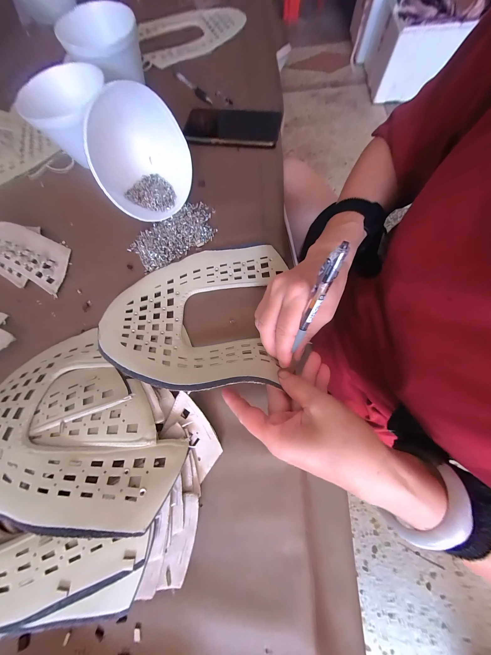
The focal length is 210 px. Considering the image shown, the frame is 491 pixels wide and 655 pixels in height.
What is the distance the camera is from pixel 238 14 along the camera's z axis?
451mm

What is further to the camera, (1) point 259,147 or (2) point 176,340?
(1) point 259,147

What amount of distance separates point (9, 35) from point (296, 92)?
4.785 ft

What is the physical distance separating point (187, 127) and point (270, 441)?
487mm

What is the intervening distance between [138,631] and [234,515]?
0.381 ft

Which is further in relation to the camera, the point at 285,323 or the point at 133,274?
the point at 133,274

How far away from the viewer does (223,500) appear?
213mm

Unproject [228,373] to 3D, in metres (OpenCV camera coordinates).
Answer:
(-0.017, 0.047, 0.211)

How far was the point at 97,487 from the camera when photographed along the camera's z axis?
0.180 metres

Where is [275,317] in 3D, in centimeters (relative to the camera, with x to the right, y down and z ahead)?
(3.0, -1.0, 20.6)

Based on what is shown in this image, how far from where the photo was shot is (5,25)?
500 millimetres

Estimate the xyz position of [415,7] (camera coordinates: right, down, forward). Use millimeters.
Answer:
(835, -1571, 1018)

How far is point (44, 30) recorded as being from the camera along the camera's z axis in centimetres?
50.5

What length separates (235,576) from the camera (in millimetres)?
196

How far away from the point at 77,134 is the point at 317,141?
56.30 inches

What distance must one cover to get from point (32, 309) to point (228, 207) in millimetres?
314

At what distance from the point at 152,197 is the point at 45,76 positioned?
0.236m

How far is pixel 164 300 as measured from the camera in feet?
0.891

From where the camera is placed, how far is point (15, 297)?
0.957ft

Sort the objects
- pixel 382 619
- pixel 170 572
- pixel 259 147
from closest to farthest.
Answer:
pixel 170 572 → pixel 259 147 → pixel 382 619

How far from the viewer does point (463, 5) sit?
0.994 m

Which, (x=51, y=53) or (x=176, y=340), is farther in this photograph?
(x=51, y=53)

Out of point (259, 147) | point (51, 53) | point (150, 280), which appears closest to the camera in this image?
point (150, 280)
